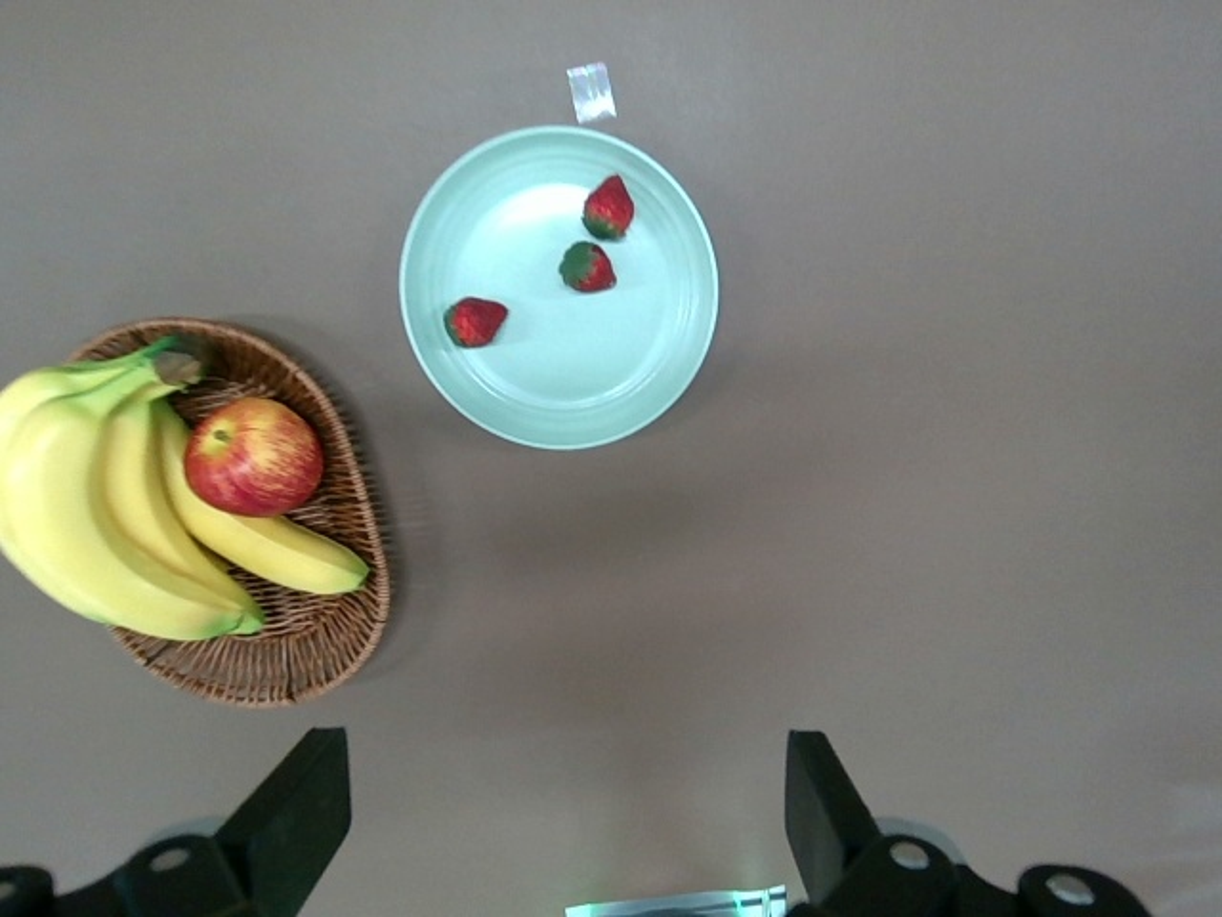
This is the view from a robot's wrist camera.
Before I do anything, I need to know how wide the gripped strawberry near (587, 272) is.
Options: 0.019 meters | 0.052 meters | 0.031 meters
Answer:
0.031 meters
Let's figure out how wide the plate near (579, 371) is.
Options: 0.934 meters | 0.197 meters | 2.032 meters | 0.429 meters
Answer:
0.197 meters
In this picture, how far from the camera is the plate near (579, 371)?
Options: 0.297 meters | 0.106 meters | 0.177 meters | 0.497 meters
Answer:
0.497 meters
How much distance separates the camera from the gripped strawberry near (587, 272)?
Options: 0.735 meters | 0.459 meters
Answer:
0.459 meters
